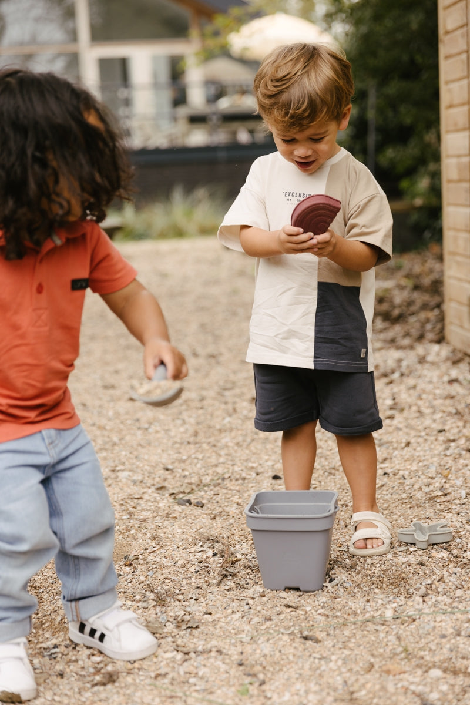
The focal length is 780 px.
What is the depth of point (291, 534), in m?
2.291
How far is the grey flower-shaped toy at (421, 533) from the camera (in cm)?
256.4
